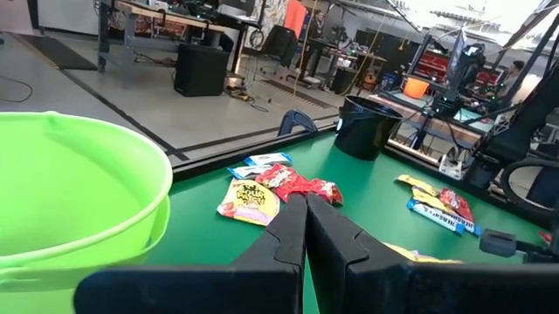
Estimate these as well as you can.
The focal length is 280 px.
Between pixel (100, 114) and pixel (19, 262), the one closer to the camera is pixel (19, 262).
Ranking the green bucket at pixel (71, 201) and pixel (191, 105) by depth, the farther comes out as pixel (191, 105).
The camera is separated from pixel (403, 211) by 0.482 m.
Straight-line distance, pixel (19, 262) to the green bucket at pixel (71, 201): 0.144 m.
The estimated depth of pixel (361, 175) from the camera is 0.571 m.
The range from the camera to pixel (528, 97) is 0.543 m.
